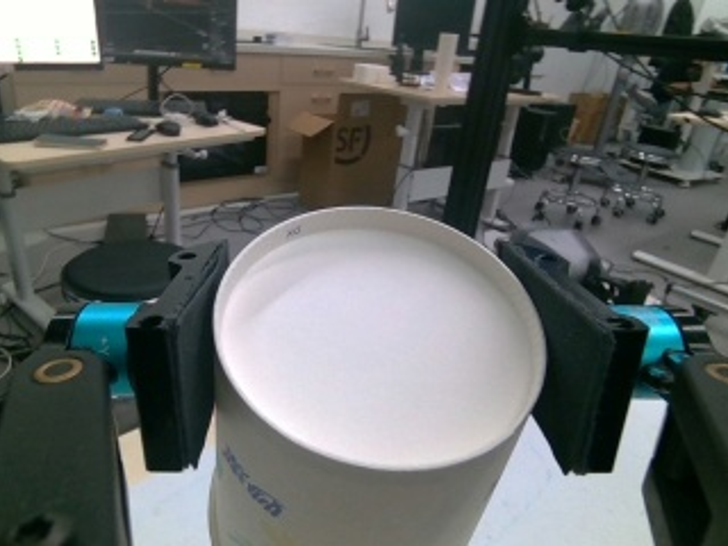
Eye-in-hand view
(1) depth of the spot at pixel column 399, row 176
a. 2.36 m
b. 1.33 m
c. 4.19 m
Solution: a. 2.36 m
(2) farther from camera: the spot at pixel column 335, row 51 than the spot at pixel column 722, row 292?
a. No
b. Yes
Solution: b. Yes
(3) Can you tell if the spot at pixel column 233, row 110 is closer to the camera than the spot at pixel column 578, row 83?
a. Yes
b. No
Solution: a. Yes
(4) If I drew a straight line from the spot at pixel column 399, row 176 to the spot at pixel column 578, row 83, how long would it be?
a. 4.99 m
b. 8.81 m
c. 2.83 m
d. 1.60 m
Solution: c. 2.83 m
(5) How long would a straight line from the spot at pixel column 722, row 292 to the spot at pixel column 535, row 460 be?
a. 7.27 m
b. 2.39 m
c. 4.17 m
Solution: b. 2.39 m
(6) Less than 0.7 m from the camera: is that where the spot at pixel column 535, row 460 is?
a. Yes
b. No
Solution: a. Yes
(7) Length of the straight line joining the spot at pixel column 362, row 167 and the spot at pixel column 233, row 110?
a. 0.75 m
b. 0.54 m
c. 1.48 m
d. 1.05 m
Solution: a. 0.75 m
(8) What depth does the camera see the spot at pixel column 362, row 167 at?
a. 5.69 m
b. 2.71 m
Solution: b. 2.71 m
